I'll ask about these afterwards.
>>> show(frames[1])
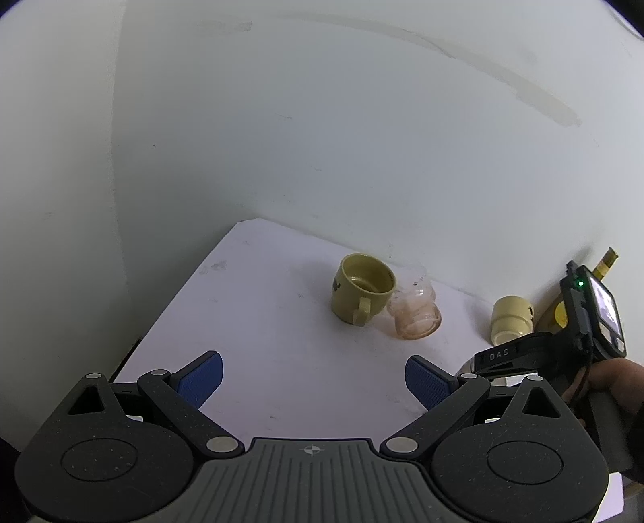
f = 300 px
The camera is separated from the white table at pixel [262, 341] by 349 mm.
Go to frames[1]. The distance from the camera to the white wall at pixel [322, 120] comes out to 408 mm.
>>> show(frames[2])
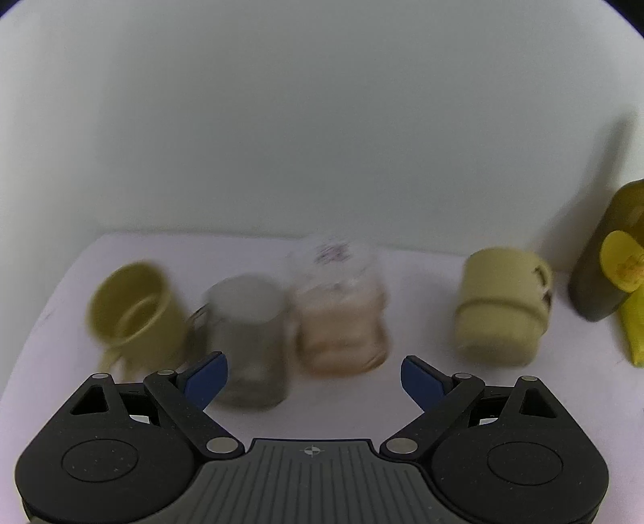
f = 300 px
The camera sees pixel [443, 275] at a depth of 310 mm.
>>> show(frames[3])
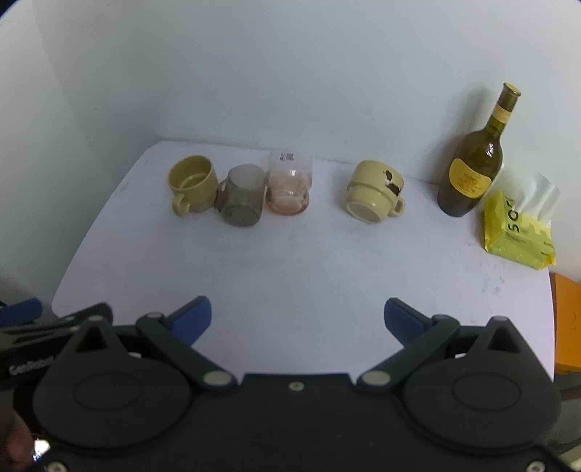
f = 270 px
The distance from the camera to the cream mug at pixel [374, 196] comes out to 408 mm.
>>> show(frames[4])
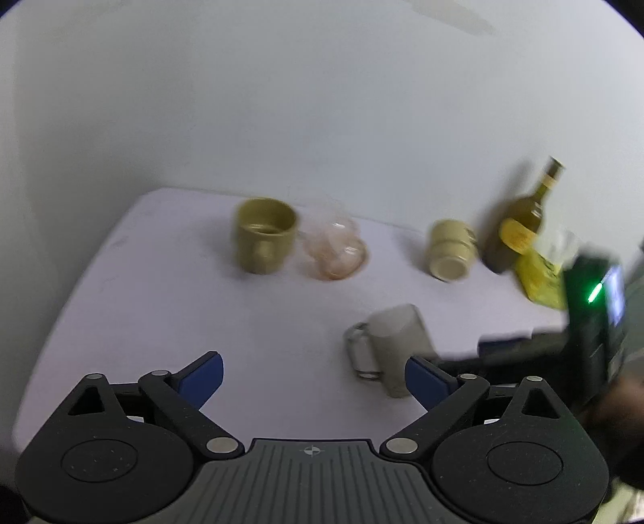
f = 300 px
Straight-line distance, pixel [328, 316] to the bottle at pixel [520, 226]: 397 mm.
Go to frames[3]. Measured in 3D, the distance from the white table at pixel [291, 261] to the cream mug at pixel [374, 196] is 165 mm.
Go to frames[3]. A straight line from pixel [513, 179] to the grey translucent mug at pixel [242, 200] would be 505 mm long.
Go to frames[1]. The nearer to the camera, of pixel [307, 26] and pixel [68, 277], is pixel [307, 26].
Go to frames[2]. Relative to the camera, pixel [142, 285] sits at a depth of 239 mm.
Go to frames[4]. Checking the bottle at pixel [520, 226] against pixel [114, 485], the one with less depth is pixel [114, 485].
